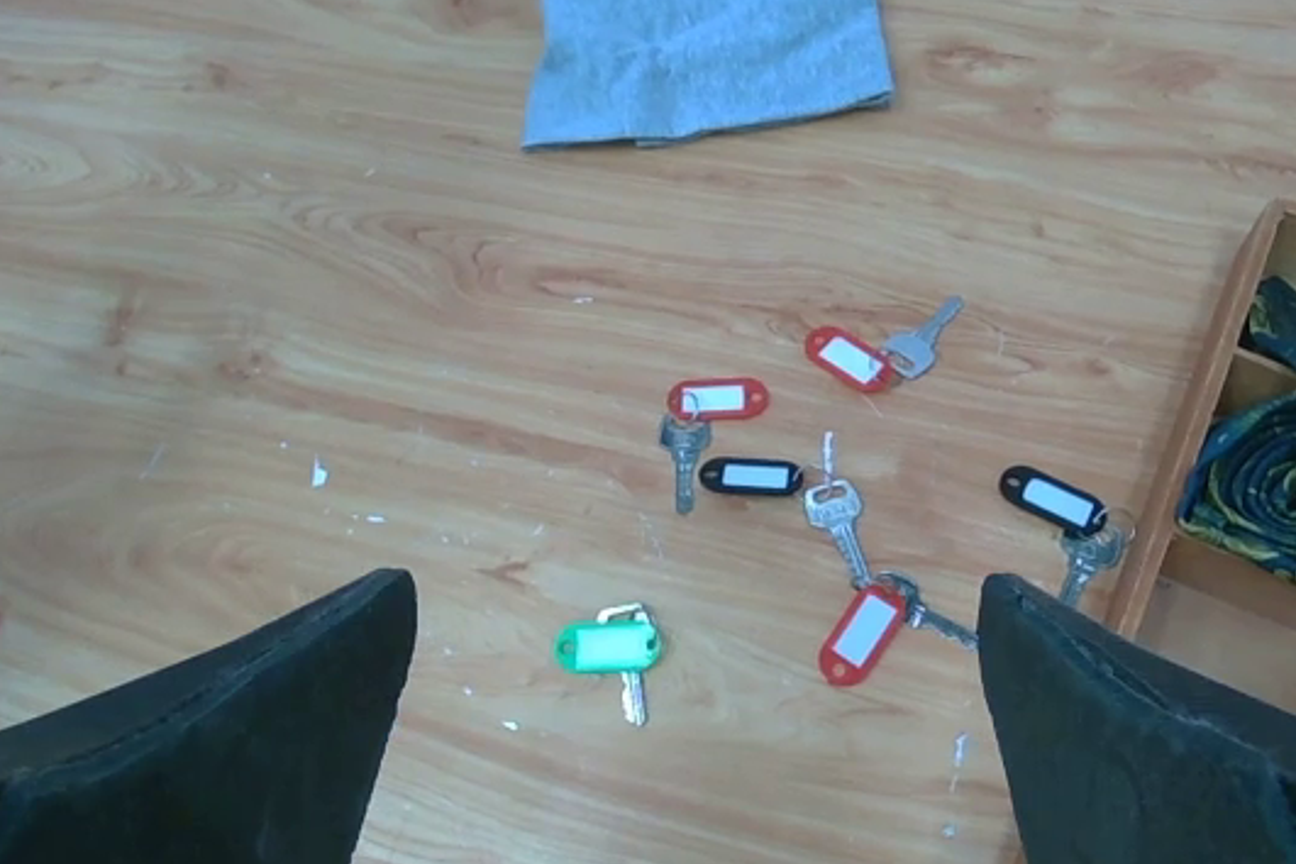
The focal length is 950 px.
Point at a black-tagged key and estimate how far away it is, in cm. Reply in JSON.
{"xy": [752, 479], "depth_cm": 44.0}
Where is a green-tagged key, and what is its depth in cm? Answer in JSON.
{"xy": [611, 648], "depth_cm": 41.6}
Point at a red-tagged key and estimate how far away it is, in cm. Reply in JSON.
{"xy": [862, 630], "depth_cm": 41.0}
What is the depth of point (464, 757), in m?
0.410
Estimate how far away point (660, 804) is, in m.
0.394
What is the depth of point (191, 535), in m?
0.468
